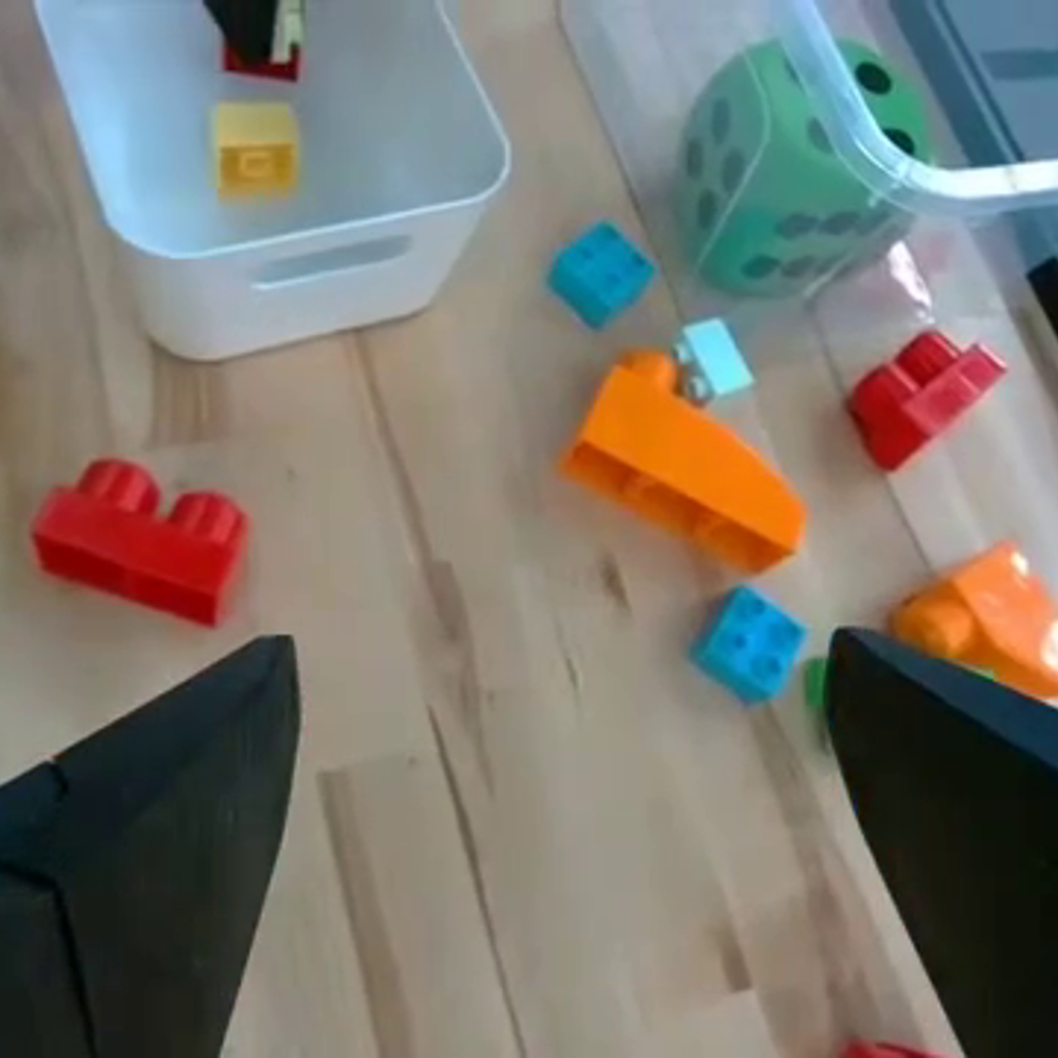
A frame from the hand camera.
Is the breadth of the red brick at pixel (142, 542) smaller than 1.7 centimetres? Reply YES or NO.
NO.

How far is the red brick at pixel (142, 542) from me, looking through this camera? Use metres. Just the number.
0.307

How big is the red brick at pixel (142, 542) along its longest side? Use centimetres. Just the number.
6.4

